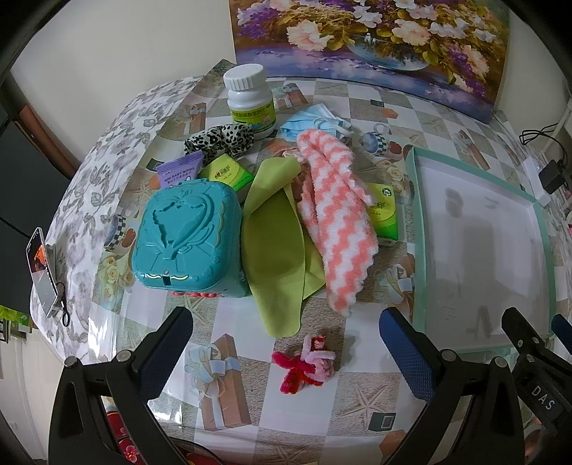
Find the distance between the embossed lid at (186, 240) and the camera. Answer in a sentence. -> The range from the camera to the embossed lid at (186, 240) is 13.3 centimeters.
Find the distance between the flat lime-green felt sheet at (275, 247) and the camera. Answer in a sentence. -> The range from the camera to the flat lime-green felt sheet at (275, 247) is 18.8 centimeters.
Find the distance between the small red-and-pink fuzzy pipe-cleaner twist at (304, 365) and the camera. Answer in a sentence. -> The range from the camera to the small red-and-pink fuzzy pipe-cleaner twist at (304, 365) is 15.9 centimeters.
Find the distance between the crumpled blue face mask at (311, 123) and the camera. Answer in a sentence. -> The range from the camera to the crumpled blue face mask at (311, 123) is 24.9 centimeters.
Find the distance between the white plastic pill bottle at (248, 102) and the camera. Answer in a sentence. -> The range from the camera to the white plastic pill bottle at (248, 102) is 22.4 centimeters.
